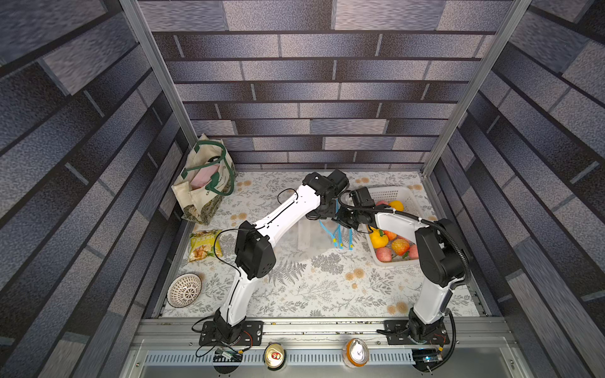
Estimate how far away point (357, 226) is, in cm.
90.0
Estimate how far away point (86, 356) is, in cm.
58.2
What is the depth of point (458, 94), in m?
0.951
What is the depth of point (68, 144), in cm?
52.7
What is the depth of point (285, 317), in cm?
79.1
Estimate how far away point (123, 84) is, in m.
0.693
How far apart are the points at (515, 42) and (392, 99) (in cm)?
40.1
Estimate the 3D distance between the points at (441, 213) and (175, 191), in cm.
119.6
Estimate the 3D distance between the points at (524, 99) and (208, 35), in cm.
104.2
